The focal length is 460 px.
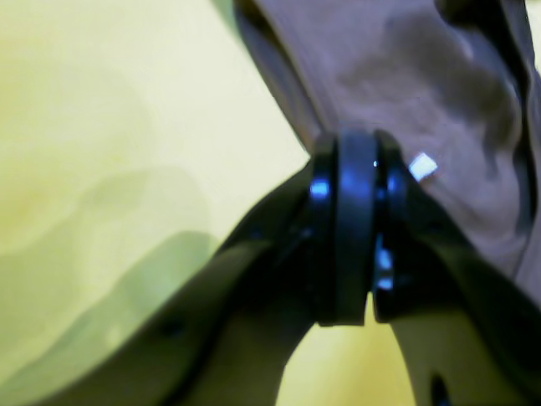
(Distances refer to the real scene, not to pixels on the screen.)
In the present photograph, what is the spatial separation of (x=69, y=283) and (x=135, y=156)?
47 millimetres

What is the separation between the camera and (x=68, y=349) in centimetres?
14.7

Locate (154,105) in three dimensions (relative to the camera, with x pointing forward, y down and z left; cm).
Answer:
(17.8, -3.6, 4.2)

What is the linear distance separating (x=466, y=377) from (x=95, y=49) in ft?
0.525

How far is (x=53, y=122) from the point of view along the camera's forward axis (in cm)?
15.9

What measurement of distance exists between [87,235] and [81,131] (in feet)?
0.115

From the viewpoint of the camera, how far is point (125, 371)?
0.061 m

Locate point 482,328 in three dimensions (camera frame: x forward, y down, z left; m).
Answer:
(0.061, 0.018, -0.030)

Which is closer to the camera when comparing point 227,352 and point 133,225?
point 227,352

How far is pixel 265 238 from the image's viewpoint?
0.292ft

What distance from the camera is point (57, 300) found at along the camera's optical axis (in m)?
0.149

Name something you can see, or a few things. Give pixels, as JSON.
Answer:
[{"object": "shirt", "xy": [406, 92]}]

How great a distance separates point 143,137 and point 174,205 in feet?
0.087

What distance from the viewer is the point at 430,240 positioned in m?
0.080

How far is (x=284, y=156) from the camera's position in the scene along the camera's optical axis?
20.4cm

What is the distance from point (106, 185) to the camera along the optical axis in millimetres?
163

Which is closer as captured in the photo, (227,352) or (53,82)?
(227,352)
